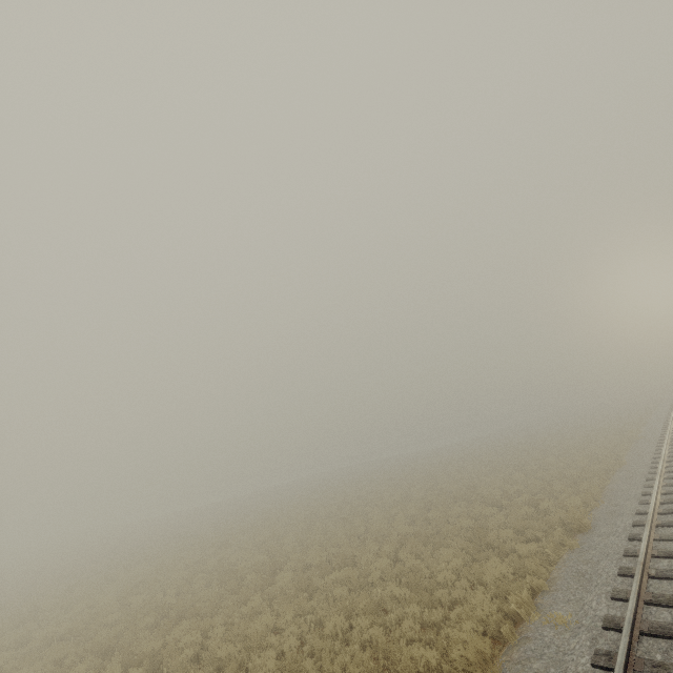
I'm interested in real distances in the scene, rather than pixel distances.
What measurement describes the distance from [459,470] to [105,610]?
2357 cm

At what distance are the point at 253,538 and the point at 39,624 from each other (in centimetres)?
1063

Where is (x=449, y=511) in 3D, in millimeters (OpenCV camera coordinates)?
(5658, 8764, 16844)

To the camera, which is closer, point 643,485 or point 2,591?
point 643,485

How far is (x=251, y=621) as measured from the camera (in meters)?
10.6

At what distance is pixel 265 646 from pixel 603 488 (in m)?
15.4

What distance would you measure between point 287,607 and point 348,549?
4.91 metres

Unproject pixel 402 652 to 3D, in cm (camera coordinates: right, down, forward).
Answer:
(144, 693, 738)

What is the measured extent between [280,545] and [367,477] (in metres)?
22.5

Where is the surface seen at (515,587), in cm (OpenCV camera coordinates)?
(455, 637, 855)

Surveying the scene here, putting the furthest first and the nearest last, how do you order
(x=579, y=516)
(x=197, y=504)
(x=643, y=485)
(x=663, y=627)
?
1. (x=197, y=504)
2. (x=643, y=485)
3. (x=579, y=516)
4. (x=663, y=627)

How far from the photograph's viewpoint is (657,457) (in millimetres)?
16578

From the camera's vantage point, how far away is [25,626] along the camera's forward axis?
50.9ft

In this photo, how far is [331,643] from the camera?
8.41 metres

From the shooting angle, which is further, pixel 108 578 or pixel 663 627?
pixel 108 578

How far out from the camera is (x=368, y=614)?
29.9ft

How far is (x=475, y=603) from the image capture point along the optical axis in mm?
8320

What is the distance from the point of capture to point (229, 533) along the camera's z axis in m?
25.3

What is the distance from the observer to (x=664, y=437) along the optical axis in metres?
20.9

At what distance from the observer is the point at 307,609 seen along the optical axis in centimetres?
1050

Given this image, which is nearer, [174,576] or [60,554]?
[174,576]

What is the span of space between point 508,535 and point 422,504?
8.21 metres

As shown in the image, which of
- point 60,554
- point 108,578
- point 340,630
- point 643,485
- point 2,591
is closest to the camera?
point 340,630
